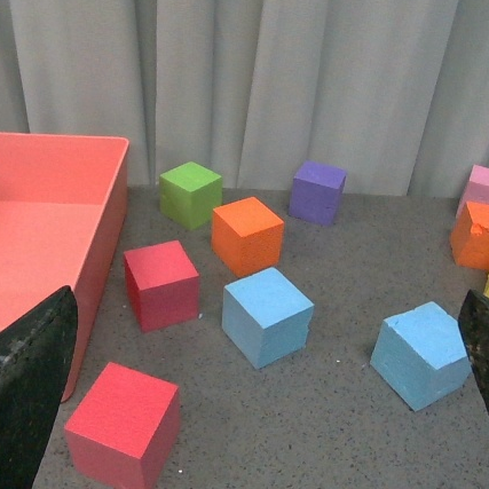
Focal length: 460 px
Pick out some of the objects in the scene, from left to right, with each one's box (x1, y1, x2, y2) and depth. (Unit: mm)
pink cube: [64, 363, 180, 489], 305 mm
pink cube: [124, 240, 199, 332], 434 mm
green cube: [159, 161, 222, 229], 582 mm
orange cube: [212, 197, 284, 277], 505 mm
light blue cube: [222, 268, 314, 369], 405 mm
purple cube: [289, 160, 347, 226], 611 mm
light blue cube: [371, 302, 471, 411], 376 mm

